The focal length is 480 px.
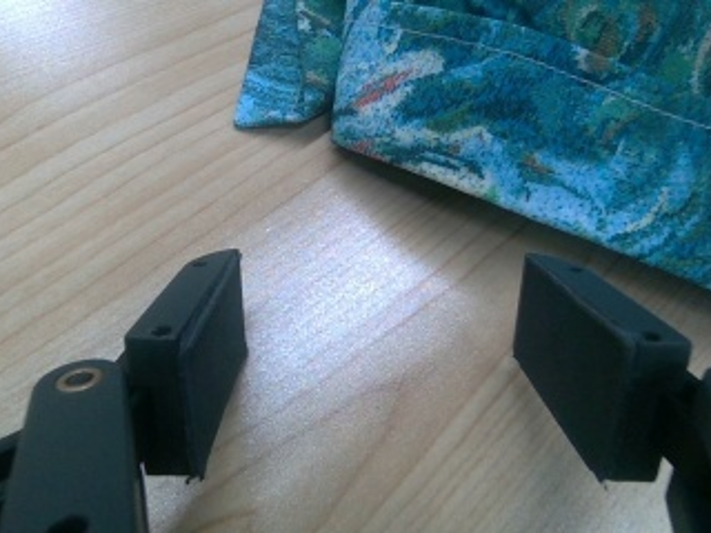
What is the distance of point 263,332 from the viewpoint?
0.107m

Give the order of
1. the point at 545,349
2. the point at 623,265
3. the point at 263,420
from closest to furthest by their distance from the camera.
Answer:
the point at 545,349 < the point at 263,420 < the point at 623,265

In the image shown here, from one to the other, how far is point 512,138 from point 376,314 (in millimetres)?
50

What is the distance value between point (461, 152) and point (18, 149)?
0.115m

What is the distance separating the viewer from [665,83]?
0.348 feet

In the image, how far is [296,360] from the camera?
0.104m

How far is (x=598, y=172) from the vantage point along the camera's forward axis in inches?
4.24

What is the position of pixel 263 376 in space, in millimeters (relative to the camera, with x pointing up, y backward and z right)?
(-23, -102, -20)

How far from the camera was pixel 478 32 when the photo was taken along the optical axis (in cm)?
10.9

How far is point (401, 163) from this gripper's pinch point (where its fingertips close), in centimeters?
3.3

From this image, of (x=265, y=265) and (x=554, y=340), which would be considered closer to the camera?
(x=554, y=340)

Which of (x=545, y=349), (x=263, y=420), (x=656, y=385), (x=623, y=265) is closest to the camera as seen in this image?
(x=656, y=385)

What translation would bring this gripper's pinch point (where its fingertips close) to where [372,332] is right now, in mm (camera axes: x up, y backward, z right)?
(-8, 3, -2)

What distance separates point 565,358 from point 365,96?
0.273 ft

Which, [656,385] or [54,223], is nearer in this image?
[656,385]

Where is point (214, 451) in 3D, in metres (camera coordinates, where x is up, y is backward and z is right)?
(-0.036, -0.093, -0.028)

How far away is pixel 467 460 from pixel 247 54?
0.443 feet

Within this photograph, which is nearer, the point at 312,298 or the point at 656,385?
the point at 656,385

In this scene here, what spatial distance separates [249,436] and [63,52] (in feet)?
0.437

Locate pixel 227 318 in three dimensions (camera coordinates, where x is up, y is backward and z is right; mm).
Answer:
(-8, -74, -20)

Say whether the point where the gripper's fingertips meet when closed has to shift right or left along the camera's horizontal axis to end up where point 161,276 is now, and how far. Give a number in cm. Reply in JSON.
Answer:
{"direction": "left", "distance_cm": 5.1}

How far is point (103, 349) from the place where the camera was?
10.0 cm

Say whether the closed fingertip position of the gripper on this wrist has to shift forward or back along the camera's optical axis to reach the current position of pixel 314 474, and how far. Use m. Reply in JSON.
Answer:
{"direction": "back", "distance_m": 0.020}

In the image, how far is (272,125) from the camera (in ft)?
0.453

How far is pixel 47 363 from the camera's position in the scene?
0.319 ft

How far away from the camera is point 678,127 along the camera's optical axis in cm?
10.7

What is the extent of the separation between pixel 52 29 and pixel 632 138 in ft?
0.563
